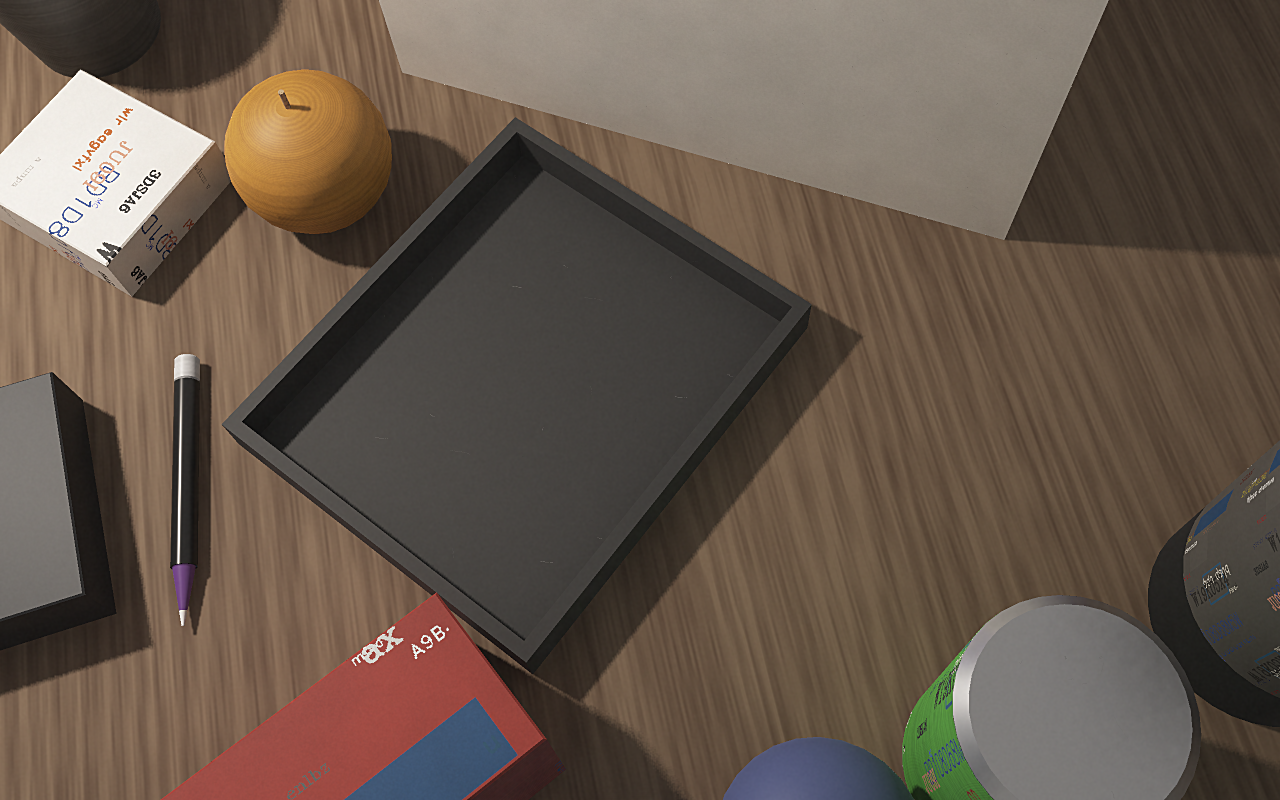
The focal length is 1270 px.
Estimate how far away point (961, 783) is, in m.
0.40
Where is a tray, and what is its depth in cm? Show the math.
Position in the image: (521, 387)
Opposite edges: (376, 550), (651, 203)
Size in pixels = √((651 − 376)² + (550 − 203)²) = 443 px
True size ≈ 19.2 cm
Depth = focal length × true size / size in pixels = 1270 × 19.2 / 443 = 55.0 cm
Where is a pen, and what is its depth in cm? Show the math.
Position in the image: (185, 478)
Opposite edges: (183, 625), (186, 354)
Size in pixels = √((186 − 183)² + (625 − 354)²) = 271 px
True size ≈ 11.9 cm
Depth = focal length × true size / size in pixels = 1270 × 11.9 / 271 = 55.8 cm
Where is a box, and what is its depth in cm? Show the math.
Position in the image: (108, 181)
Opposite edges: (23, 131), (189, 228)
Size in pixels = √((189 − 23)² + (228 − 131)²) = 192 px
True size ≈ 8.7 cm
Depth = focal length × true size / size in pixels = 1270 × 8.7 / 192 = 57.5 cm
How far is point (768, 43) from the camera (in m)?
0.51
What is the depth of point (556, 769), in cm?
47.3
